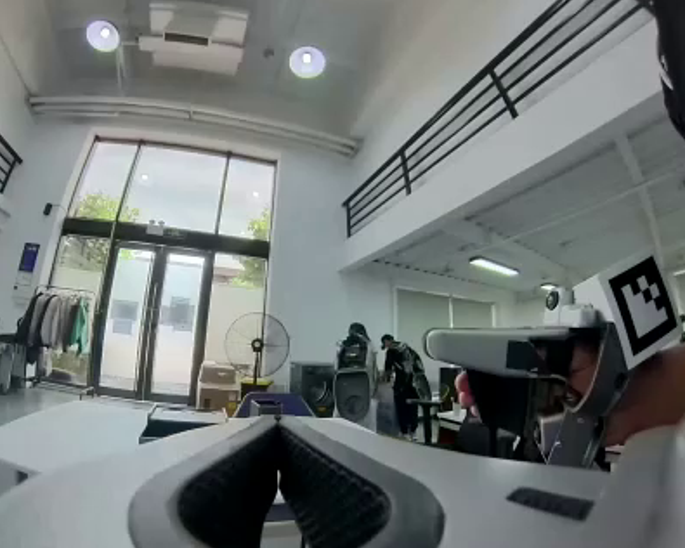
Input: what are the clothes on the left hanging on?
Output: a clothes rack
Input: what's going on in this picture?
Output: a gripper's jaws are in front of a bright, high-ceilinged room with tall glass doors, a balcony railing and people in the background, while a hand on the right holds a device with a black and white square marker.
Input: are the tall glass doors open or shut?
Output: they look shut
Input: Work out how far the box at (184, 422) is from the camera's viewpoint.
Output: 0.63 metres
